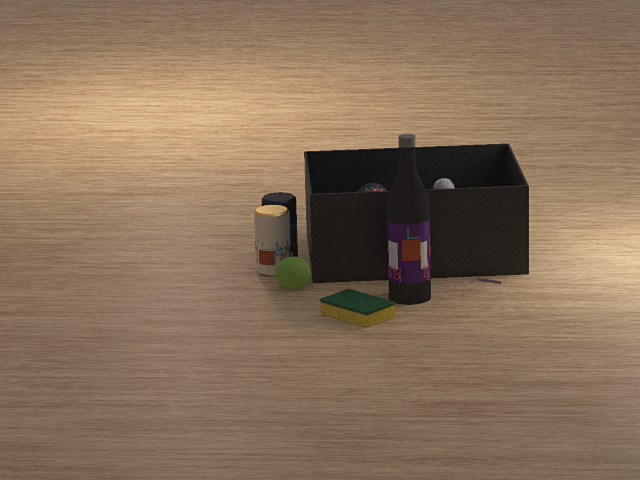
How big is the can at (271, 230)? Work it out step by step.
Actual span: about 13.2 cm
Opposite edges: (271, 205), (273, 276)
Span in pixels = sqrt((273 - 271)^2 + (276 - 205)^2) = 71 px
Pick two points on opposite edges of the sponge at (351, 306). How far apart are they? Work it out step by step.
Actual span: about 13.1 cm
Opposite edges: (321, 298), (392, 317)
Span in pixels = sqrt((392 - 321)^2 + (317 - 298)^2) = 73 px
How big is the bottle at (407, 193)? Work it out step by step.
Actual span: about 30.7 cm
Opposite edges: (407, 134), (409, 304)
Span in pixels = sqrt((409 - 407)^2 + (304 - 134)^2) = 170 px
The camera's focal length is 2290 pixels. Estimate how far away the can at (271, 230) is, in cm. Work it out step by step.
Depth = focal length * actual span / span in pixels = 2290 * 13.2 / 71 = 425.7 cm
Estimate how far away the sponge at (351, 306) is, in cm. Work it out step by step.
Depth = focal length * actual span / span in pixels = 2290 * 13.1 / 73 = 410.9 cm
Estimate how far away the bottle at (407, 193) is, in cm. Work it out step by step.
Depth = focal length * actual span / span in pixels = 2290 * 30.7 / 170 = 413.5 cm
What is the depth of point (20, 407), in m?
3.665
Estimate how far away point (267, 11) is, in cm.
655.7
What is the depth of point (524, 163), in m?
4.951
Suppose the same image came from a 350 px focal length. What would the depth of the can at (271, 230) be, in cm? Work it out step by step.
Depth = focal length * actual span / span in pixels = 350 * 13.2 / 71 = 65.1 cm
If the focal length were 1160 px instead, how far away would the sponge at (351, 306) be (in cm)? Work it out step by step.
Depth = focal length * actual span / span in pixels = 1160 * 13.1 / 73 = 208.2 cm
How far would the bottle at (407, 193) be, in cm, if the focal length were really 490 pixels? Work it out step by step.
Depth = focal length * actual span / span in pixels = 490 * 30.7 / 170 = 88.5 cm
